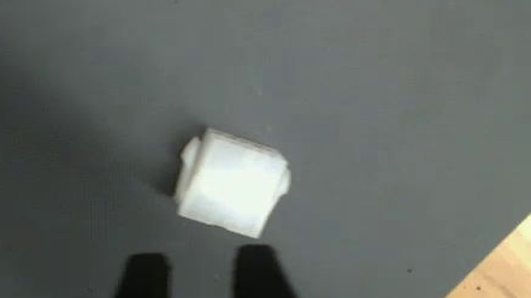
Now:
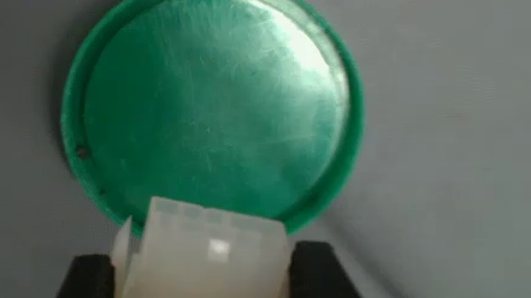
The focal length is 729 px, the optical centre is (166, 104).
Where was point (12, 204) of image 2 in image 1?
out of view
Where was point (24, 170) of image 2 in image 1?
out of view
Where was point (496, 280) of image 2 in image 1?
out of view
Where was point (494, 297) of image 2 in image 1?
out of view
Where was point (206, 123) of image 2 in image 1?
out of view
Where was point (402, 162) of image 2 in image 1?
out of view
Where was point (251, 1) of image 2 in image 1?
out of view
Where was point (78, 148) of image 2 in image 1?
out of view
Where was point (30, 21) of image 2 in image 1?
out of view
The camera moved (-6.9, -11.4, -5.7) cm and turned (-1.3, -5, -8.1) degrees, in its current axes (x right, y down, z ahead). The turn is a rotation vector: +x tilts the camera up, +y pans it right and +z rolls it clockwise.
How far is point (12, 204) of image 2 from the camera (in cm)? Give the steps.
Same point in image 1: out of view, so can't triangulate
Depth ≈ 22.8 cm
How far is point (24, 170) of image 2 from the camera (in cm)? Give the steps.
Same point in image 1: out of view, so can't triangulate
Depth ≈ 22.4 cm
